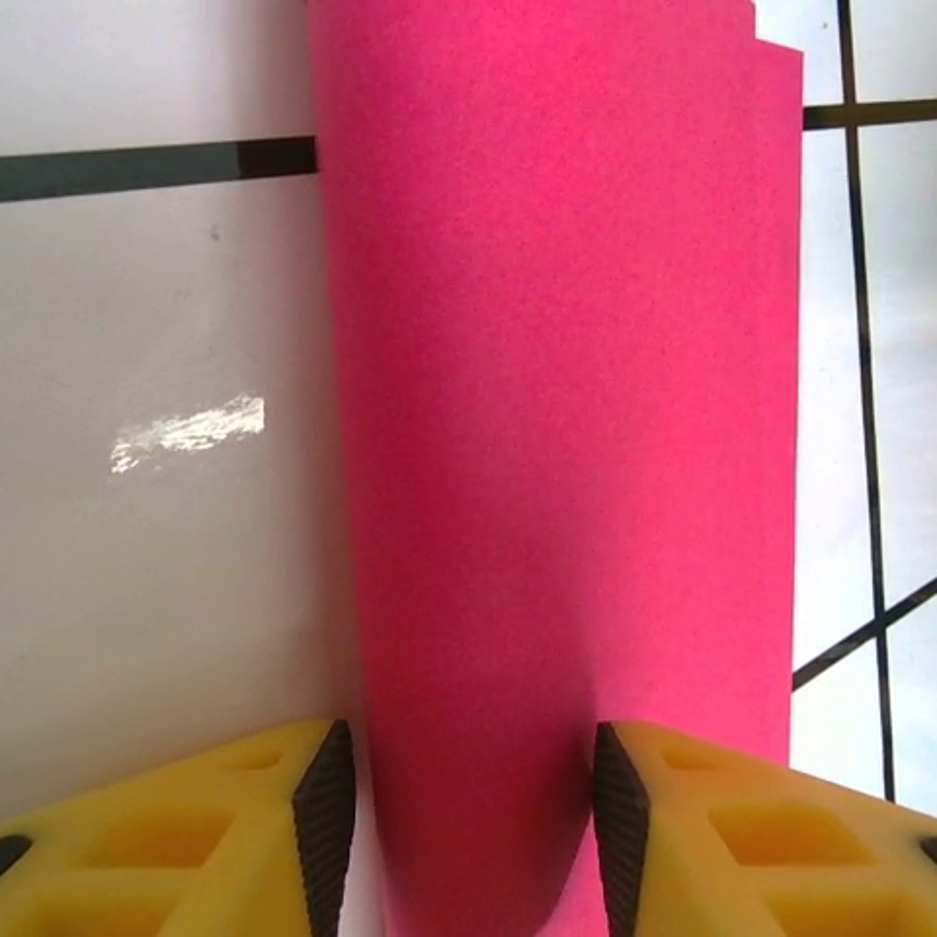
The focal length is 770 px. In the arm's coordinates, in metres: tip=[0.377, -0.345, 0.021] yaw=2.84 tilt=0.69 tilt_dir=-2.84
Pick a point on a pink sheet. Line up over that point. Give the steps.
Pink sheet: at (559, 180)
Going straight down, the gripper lands at: (474, 754)
Gap right in the image ~ 0.005 m
Gap up in the image ~ 0.066 m
Image right, in the arm's axes = (cos(yaw), sin(yaw)) = (cos(2.84), sin(2.84)) = (-0.955, 0.297)
Image up, in the arm's axes = (-sin(yaw), cos(yaw)) = (-0.297, -0.955)
Move = gap right * image right + gap up * image up = 0.005 * (-0.955, 0.297) + 0.066 * (-0.297, -0.955) = (-0.024, -0.062) m
Target = tip + move = (0.377, -0.345) + (-0.024, -0.062) = (0.353, -0.407) m
Distance to move = sqrt((-0.024)**2 + (-0.062)**2) = 0.066 m
Lined up to begin with (within 0.02 m)? 0.066 >= 0.02, so no
